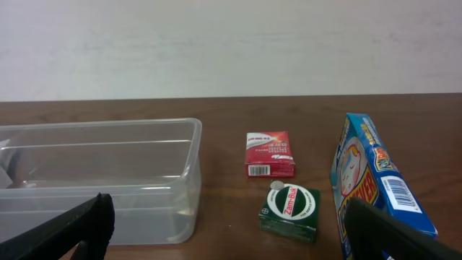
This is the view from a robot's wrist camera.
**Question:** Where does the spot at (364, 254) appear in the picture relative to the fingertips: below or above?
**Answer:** below

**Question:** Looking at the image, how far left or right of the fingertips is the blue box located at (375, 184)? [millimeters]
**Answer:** 125 mm right

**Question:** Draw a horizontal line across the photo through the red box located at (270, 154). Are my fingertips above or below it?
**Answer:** below

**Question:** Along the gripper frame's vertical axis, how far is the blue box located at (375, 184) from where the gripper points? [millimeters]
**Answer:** 55 mm down

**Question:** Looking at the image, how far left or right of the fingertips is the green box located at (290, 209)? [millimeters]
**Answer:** 69 mm right

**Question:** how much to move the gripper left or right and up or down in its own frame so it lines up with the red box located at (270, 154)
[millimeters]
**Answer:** 59 mm right, then 104 mm down

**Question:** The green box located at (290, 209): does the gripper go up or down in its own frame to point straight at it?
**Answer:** down

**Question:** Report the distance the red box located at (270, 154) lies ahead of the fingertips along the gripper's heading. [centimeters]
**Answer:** 22.5 cm

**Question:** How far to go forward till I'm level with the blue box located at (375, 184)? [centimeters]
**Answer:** 9.1 cm

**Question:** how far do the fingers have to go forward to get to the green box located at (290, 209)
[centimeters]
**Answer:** 13.2 cm

